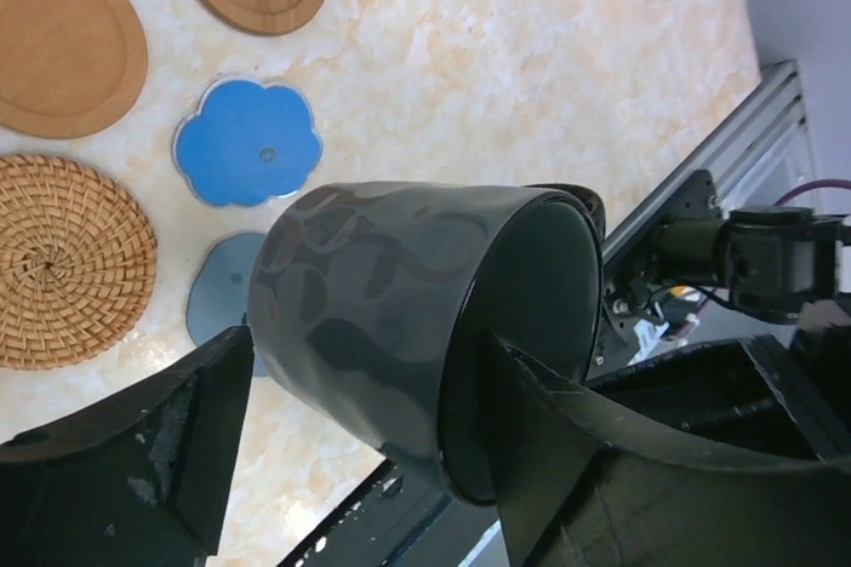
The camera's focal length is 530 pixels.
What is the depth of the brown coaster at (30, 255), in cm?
26.4
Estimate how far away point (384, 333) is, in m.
0.130
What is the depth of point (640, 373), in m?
0.164
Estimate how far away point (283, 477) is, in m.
0.344
